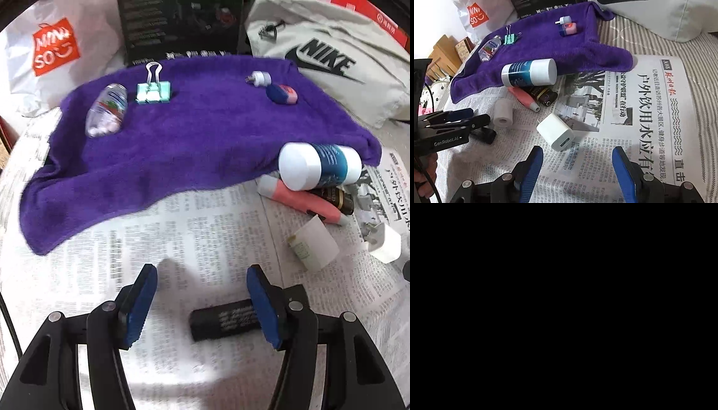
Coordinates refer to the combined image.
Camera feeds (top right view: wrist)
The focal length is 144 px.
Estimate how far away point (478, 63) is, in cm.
30.7
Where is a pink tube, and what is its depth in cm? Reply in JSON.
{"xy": [523, 98], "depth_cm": 19.1}
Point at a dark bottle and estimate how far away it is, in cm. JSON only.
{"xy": [543, 94], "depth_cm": 18.5}
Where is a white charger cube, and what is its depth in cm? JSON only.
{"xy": [556, 132], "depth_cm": 13.7}
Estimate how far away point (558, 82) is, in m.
0.202
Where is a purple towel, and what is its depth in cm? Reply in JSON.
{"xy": [542, 47], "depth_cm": 25.8}
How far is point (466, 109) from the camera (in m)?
0.209
